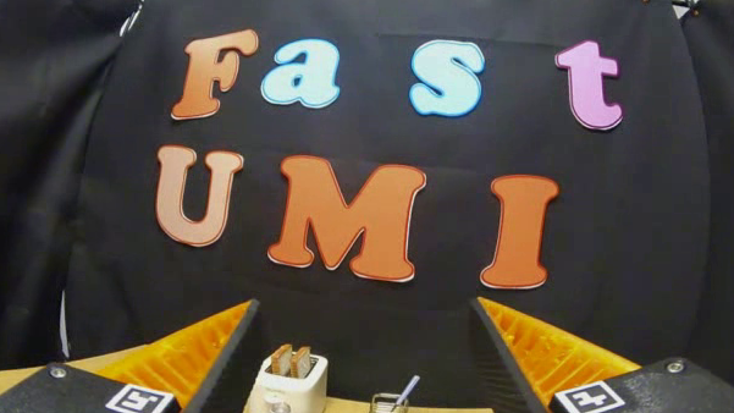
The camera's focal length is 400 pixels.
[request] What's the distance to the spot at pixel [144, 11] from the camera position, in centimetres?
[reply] Estimated at 116.9 centimetres.
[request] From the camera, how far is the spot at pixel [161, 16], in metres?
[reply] I'd estimate 1.147 metres.
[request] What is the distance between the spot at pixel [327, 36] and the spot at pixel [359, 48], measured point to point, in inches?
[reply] They're about 4.3 inches apart.
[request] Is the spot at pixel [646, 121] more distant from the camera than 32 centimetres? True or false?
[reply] True
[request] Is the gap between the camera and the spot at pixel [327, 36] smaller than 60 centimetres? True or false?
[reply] False
